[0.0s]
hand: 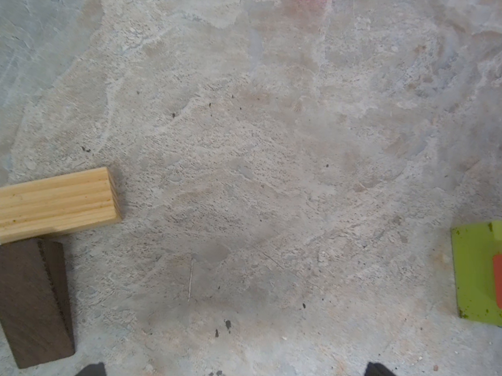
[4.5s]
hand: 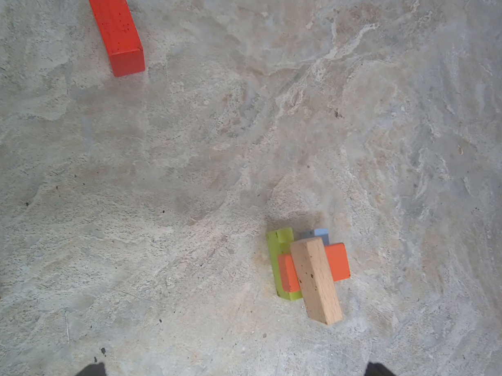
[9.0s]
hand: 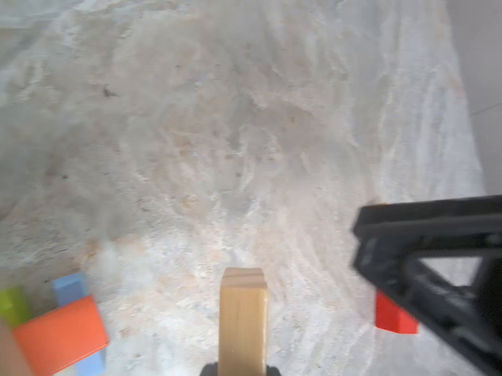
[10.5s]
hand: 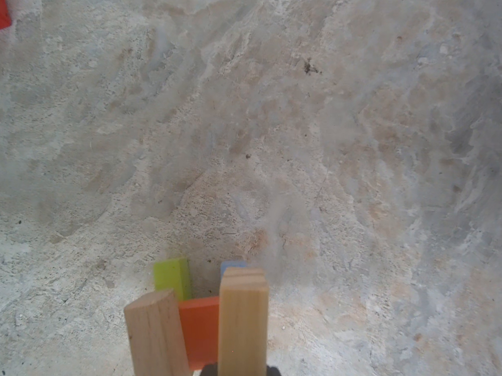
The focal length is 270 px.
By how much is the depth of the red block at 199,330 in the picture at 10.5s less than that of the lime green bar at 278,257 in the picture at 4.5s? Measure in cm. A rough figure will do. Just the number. 11
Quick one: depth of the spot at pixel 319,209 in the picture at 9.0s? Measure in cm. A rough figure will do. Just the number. 30
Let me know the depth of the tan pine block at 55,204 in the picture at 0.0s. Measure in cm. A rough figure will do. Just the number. 15
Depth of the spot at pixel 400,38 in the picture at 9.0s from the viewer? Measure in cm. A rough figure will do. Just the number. 42
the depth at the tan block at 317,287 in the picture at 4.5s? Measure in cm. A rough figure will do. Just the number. 20
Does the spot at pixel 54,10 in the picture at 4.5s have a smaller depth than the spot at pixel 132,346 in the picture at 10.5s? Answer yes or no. no
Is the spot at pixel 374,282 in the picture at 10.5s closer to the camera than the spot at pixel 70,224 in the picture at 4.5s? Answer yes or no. yes
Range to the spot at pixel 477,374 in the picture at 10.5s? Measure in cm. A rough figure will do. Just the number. 17
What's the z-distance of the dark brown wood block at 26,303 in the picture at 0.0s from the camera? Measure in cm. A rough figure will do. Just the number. 13
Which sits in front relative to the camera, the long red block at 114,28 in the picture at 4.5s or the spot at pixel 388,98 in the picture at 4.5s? long red block at 114,28 in the picture at 4.5s
